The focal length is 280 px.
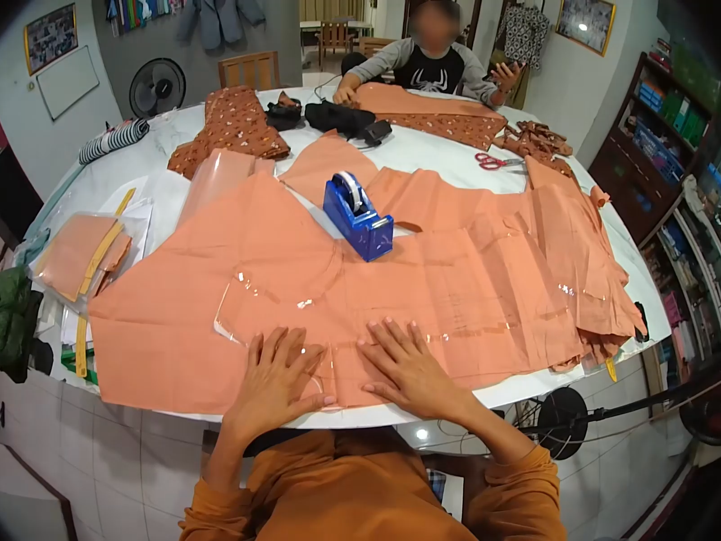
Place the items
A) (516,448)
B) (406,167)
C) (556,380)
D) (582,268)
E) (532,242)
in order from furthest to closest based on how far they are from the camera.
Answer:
(406,167) > (532,242) > (582,268) > (556,380) > (516,448)

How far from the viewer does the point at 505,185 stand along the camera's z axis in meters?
0.652

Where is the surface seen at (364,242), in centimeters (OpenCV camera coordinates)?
(0.7, -4.8, 47.4)

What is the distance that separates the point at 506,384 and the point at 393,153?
1.964 feet

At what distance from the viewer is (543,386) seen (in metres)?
0.371

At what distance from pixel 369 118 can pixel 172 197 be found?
1.930 feet

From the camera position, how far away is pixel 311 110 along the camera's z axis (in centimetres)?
74.4

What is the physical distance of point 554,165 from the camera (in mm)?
735

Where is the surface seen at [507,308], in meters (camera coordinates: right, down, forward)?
(0.266, 0.066, 0.446)

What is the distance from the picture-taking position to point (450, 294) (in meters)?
0.454

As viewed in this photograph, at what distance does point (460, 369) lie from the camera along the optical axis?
379 millimetres

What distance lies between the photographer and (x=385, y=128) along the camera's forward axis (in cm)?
70.5

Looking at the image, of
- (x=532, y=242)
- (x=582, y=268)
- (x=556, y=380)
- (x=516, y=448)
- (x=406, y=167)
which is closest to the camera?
(x=516, y=448)

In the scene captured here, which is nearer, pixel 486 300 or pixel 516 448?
pixel 516 448

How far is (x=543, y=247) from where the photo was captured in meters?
0.481

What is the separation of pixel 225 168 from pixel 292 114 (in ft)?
0.926

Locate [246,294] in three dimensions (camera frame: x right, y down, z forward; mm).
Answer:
(-188, 39, 430)

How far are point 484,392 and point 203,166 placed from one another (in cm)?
75.8

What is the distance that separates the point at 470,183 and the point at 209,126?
0.818 meters

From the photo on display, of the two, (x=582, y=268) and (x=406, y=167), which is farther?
(x=406, y=167)

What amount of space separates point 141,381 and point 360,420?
368 millimetres

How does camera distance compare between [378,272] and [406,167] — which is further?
[406,167]

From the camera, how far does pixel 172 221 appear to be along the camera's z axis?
1.617 feet
